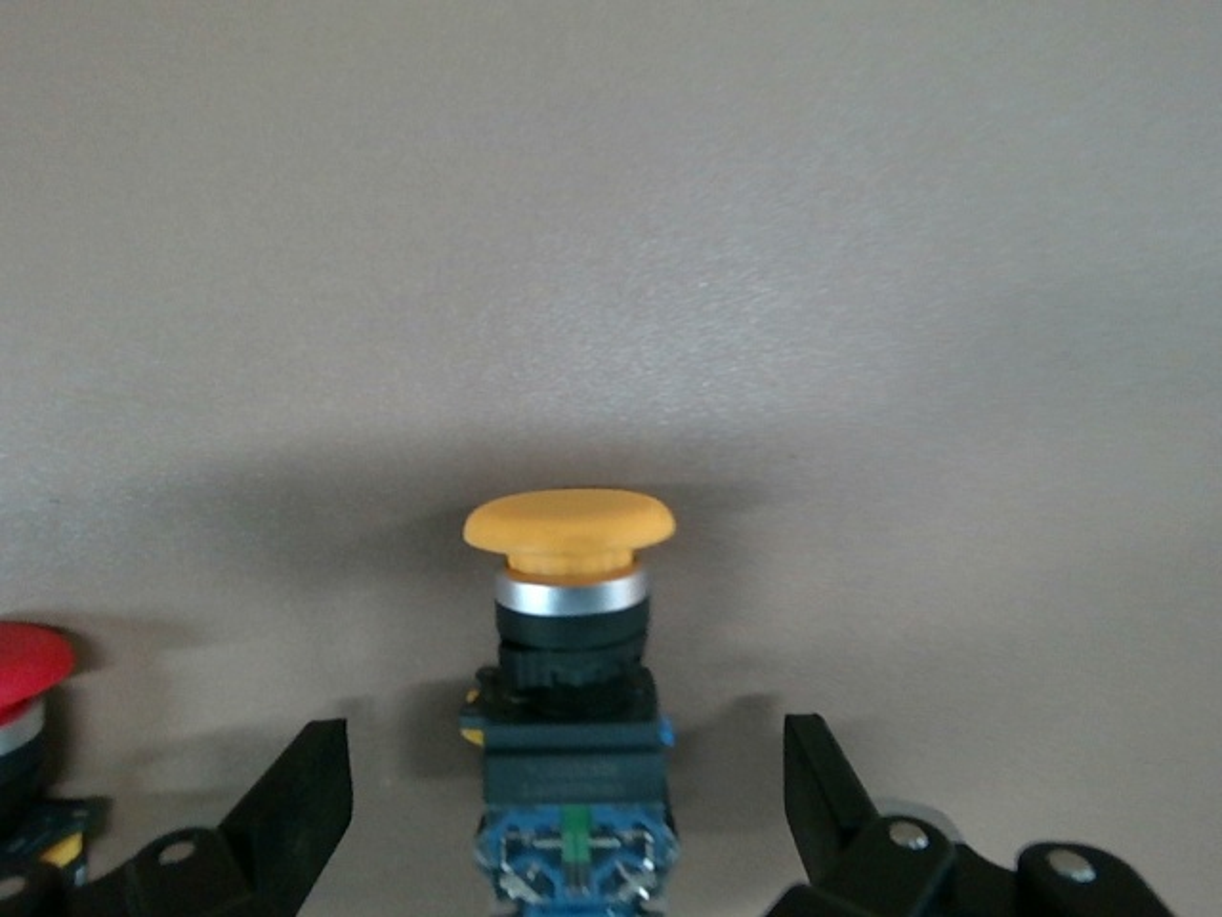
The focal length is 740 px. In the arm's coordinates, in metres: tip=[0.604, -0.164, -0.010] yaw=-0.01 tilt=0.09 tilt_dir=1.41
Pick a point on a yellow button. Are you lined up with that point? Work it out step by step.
Yellow button: pixel (569, 629)
Going straight down, the gripper lands at: (566, 730)
Error right in the image: about 0.002 m
Error up in the image: about 0.029 m
Image right, in the arm's axes = (cos(yaw), sin(yaw)) = (cos(-0.01), sin(-0.01)) = (1.000, -0.010)
Image up, in the arm's axes = (-sin(yaw), cos(yaw)) = (0.010, 1.000)
Move = error right * image right + error up * image up = 0.002 * (1.000, -0.010) + 0.029 * (0.010, 1.000) = (0.002, 0.029) m
Target = tip + move = (0.604, -0.164) + (0.002, 0.029) = (0.606, -0.135) m
Distance to move = sqrt(0.002^2 + 0.029^2) = 0.029 m
Lined up (within 0.02 m)? 0.029 >= 0.02, so no
